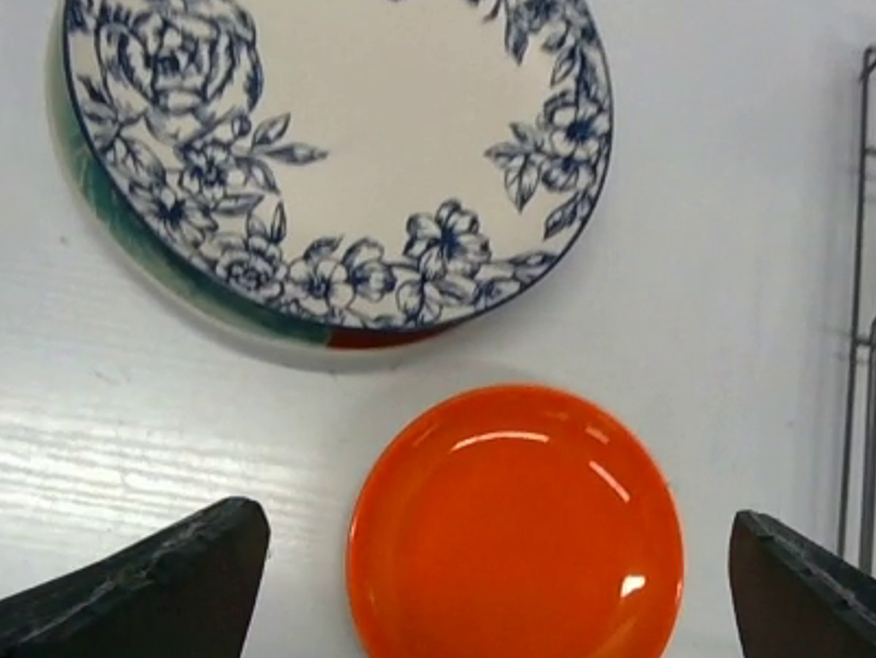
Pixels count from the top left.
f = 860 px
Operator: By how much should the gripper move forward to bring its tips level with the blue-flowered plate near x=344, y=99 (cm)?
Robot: About 24.4 centimetres.
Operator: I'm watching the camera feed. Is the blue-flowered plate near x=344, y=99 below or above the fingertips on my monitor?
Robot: Above.
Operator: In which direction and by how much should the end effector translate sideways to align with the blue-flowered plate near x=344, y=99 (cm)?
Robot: 7.1 centimetres to the left.
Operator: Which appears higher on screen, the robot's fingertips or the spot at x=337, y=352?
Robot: The spot at x=337, y=352.
